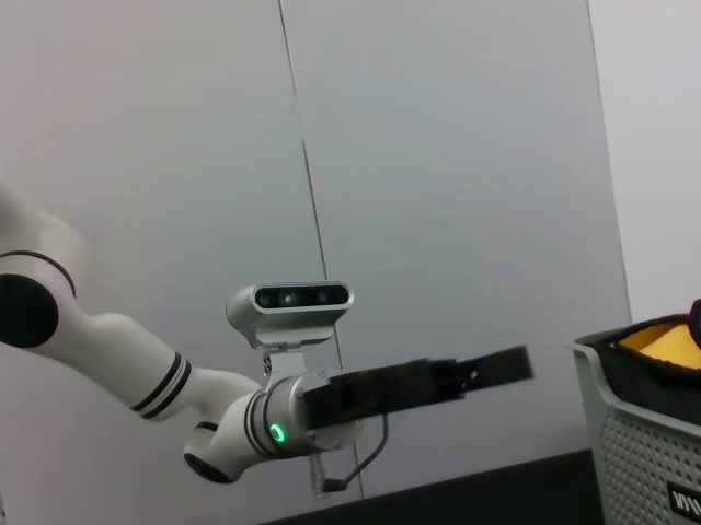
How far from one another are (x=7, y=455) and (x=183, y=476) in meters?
0.203

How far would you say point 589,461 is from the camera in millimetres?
850

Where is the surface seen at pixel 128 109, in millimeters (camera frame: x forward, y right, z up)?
(809, -277, 187)

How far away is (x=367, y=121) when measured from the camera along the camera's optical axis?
83.8cm

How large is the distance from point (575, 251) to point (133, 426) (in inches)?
23.47

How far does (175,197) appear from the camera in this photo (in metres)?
0.819

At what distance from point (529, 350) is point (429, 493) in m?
0.222

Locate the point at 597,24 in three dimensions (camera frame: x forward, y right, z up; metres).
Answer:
(0.849, 0.304, 0.304)

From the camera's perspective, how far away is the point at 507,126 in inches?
33.68

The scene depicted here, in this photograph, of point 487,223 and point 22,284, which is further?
point 487,223

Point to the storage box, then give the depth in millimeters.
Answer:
(641, 438), 479 millimeters

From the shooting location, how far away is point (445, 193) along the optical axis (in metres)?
0.851

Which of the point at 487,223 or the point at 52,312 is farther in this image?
the point at 487,223

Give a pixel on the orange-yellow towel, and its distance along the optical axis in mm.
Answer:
(663,340), 555 mm

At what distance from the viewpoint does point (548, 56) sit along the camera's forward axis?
85.6cm

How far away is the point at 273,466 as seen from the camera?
32.18 inches

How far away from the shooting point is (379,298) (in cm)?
84.6

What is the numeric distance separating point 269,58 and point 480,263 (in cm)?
37.0
